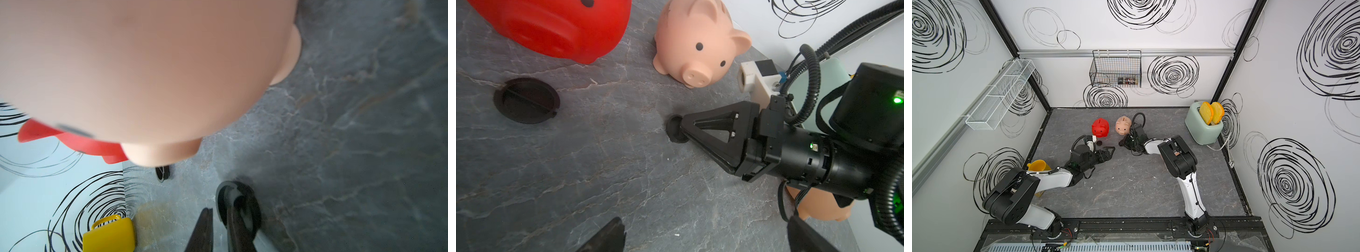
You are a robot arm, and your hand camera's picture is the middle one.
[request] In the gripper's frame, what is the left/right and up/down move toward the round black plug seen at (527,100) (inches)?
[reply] left: 5.3 in; up: 1.6 in
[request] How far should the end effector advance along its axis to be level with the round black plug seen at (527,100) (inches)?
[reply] 2.5 in
